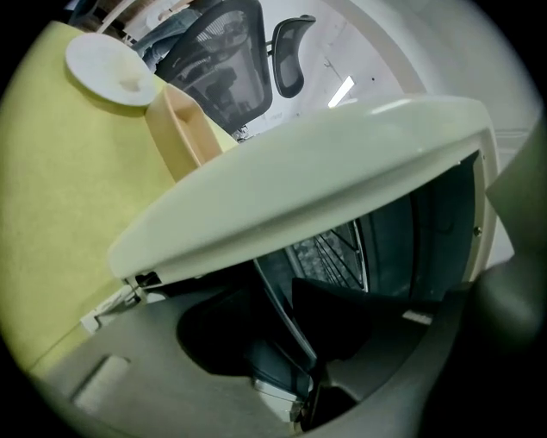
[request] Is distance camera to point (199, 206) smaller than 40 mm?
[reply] yes
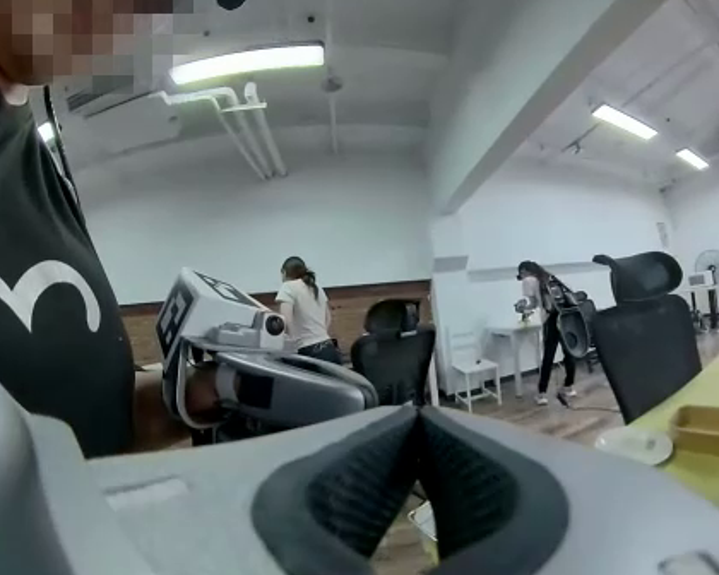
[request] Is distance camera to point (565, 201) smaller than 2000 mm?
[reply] no
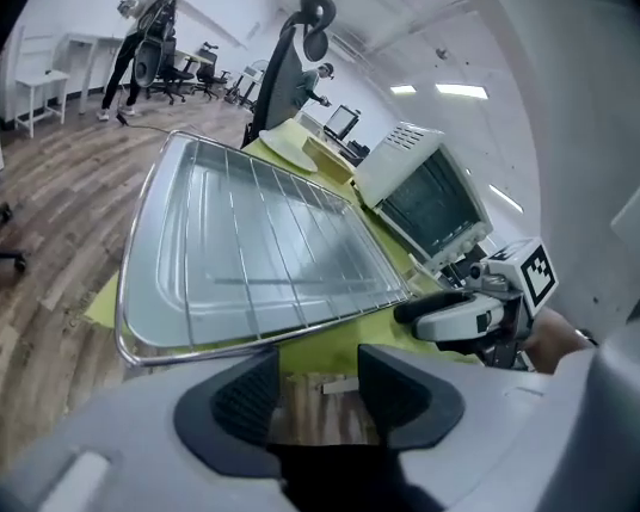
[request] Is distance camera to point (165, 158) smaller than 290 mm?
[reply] yes
